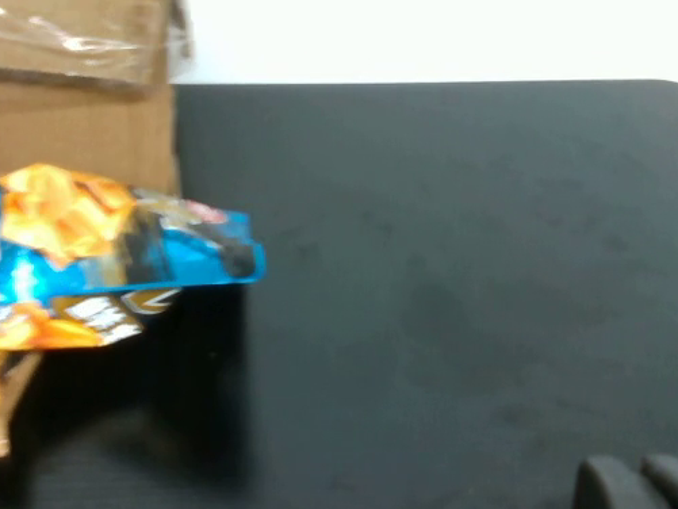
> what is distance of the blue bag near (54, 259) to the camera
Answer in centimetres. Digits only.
36.2
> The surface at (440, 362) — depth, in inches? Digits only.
16.8
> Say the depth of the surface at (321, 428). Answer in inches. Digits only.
15.1
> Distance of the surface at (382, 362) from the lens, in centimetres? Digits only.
42.1
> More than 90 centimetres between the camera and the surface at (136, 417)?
nope
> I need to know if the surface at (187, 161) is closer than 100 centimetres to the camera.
yep
